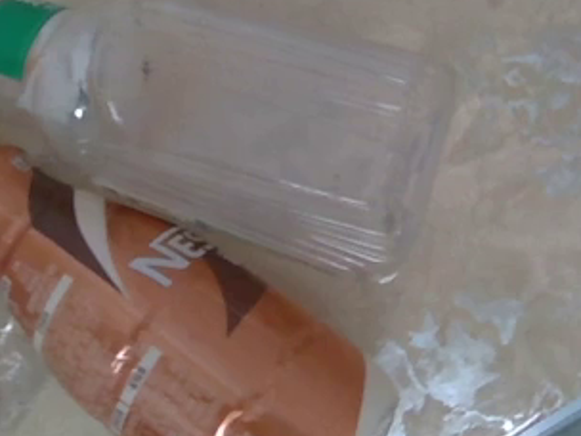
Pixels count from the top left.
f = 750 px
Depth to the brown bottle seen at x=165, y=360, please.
~7.5 inches
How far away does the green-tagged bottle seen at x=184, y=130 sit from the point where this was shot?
~7.4 inches
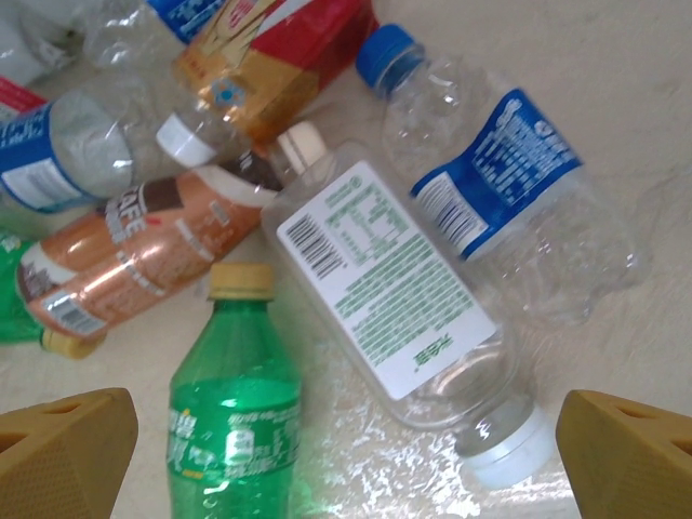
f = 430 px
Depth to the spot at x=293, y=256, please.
~7.6 inches
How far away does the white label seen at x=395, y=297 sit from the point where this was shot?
~7.1 inches
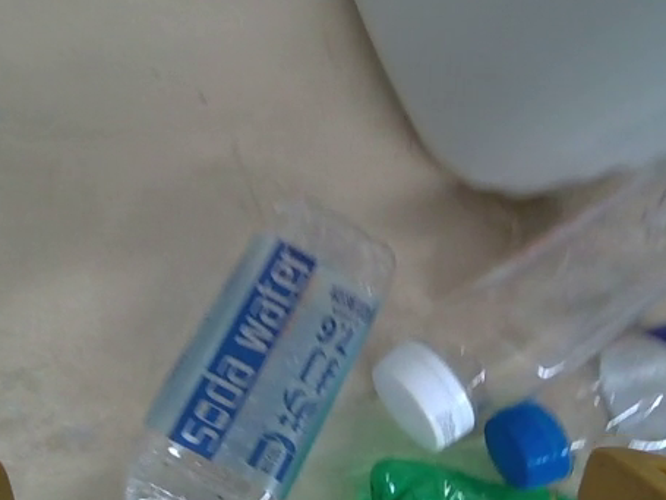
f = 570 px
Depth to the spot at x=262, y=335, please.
~7.5 inches
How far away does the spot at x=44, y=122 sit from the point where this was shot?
~9.8 inches
